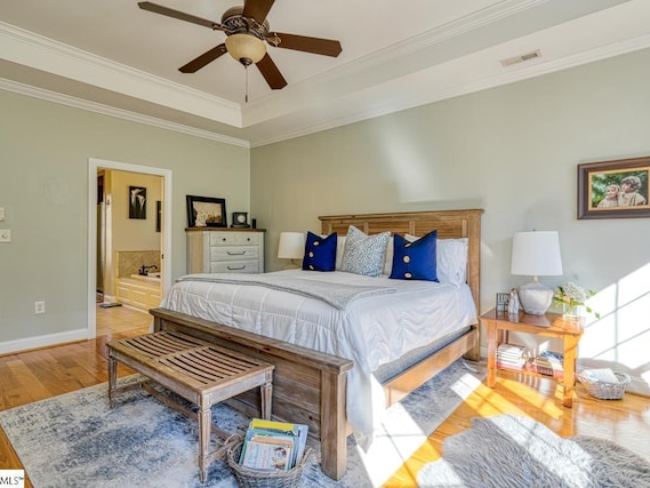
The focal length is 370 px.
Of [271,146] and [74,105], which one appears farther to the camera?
[271,146]

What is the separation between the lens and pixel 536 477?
1673mm

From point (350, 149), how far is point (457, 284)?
2.10m

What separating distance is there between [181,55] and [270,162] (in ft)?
6.73

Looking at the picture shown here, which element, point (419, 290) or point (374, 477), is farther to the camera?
point (419, 290)

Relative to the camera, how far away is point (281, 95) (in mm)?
4212

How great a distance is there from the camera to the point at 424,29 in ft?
9.57

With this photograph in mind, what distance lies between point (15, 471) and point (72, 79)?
124 inches

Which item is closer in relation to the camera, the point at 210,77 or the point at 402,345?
the point at 402,345

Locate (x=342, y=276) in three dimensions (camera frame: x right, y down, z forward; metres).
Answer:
(0.16, 0.29, 3.33)

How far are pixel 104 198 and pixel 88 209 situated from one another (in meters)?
3.25

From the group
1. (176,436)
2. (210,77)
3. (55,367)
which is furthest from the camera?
(210,77)

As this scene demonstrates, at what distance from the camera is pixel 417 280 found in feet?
9.96

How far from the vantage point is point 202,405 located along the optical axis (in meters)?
1.66

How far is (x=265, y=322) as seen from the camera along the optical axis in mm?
2185

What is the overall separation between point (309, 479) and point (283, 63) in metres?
3.37

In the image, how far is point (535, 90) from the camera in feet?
10.1

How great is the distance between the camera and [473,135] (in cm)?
342

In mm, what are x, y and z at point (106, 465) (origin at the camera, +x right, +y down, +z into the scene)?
(-1051, 1069, 1804)

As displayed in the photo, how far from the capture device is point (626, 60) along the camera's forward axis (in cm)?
265

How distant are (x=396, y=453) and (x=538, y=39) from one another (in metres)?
2.88

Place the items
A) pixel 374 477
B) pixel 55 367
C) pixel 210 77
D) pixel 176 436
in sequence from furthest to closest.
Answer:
pixel 210 77 > pixel 55 367 > pixel 176 436 > pixel 374 477

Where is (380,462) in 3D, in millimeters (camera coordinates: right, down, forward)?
(279, 1082, 1822)
